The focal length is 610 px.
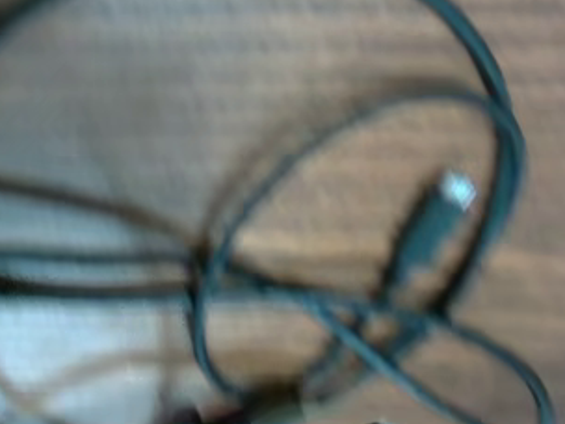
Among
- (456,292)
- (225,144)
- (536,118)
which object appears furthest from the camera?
(456,292)

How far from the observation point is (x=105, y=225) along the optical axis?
160 mm

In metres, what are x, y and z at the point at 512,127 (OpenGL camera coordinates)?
(0.066, 0.024, -0.191)

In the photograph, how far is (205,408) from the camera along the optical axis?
0.207 meters

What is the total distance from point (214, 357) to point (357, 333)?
0.168 feet

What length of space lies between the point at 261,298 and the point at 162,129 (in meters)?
0.066

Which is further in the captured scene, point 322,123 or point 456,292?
point 456,292

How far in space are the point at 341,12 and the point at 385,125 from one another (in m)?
0.035

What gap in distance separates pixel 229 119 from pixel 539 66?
0.090 metres

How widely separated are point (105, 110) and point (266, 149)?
0.045 m

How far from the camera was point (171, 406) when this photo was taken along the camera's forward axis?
7.92 inches

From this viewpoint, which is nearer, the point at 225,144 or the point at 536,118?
the point at 225,144

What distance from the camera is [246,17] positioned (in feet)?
0.483

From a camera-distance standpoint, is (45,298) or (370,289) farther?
(370,289)

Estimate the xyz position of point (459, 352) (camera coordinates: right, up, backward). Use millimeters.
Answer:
(66, -53, -237)

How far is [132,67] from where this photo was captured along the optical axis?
0.143 meters

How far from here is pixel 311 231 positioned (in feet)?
0.607

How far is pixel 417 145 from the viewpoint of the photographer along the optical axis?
183 mm

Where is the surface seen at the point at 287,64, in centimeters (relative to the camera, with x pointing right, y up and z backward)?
(0.1, 3.7, -15.7)

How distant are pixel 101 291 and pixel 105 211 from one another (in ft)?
0.086

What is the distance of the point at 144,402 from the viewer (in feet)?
0.642

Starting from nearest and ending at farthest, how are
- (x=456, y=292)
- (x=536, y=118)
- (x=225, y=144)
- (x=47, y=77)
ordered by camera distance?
(x=47, y=77)
(x=225, y=144)
(x=536, y=118)
(x=456, y=292)

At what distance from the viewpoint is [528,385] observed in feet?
0.865
